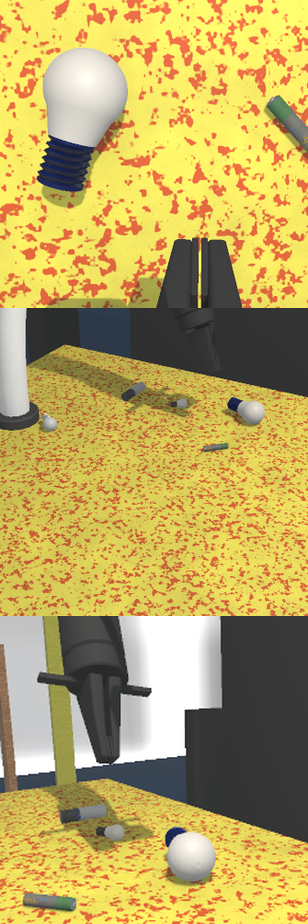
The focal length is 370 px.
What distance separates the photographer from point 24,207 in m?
0.238

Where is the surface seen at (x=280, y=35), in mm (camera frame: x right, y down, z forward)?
(79, -74, 230)

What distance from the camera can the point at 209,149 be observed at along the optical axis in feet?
0.777

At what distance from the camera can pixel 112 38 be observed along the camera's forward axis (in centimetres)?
22.9

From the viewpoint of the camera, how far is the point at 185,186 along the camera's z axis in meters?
0.239

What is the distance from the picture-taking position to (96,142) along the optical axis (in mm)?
208

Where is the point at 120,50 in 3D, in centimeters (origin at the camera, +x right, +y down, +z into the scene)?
(-1.9, -6.2, 23.0)

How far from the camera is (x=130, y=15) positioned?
22.8cm

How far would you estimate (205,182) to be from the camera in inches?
9.41

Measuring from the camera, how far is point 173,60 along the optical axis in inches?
9.08

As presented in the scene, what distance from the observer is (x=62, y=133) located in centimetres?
19.9

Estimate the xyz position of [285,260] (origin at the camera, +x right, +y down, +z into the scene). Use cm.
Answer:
(9.0, 7.3, 24.6)
